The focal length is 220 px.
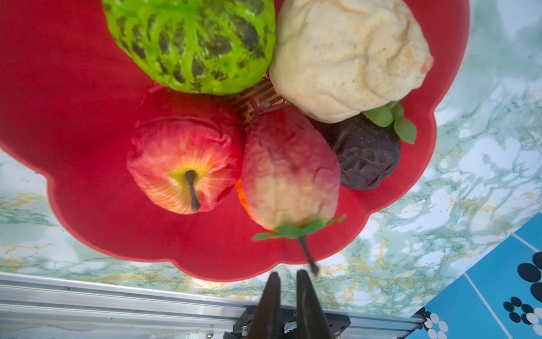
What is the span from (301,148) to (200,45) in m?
0.05

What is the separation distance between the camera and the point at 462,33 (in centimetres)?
11.1

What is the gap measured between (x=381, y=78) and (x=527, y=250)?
0.51 meters

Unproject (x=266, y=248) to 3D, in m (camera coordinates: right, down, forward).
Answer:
(-0.003, 0.065, 0.197)

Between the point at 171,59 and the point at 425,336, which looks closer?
the point at 171,59

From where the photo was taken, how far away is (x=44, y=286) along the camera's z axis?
23.6cm

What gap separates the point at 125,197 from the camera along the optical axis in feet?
0.52

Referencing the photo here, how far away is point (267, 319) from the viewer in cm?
6.7

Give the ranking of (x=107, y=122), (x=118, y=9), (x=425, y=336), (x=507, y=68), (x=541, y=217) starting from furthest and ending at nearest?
1. (x=425, y=336)
2. (x=541, y=217)
3. (x=507, y=68)
4. (x=107, y=122)
5. (x=118, y=9)

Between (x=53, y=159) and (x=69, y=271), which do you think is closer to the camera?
(x=53, y=159)

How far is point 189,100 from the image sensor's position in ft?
0.37

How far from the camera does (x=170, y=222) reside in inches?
7.03

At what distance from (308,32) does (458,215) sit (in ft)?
1.09

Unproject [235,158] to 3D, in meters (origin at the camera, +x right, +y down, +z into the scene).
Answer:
(-0.018, -0.006, 0.119)

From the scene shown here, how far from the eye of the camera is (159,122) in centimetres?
10.6

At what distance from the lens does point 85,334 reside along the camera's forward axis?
282mm

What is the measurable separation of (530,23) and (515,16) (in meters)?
0.02

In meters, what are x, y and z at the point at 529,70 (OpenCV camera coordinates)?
(0.247, -0.089, 0.186)

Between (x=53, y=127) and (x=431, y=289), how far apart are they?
1.777ft

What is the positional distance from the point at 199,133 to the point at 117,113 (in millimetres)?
73

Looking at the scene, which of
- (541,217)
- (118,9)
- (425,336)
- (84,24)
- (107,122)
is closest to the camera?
(118,9)

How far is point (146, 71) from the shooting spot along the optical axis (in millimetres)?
98

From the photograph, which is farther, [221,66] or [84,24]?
[84,24]
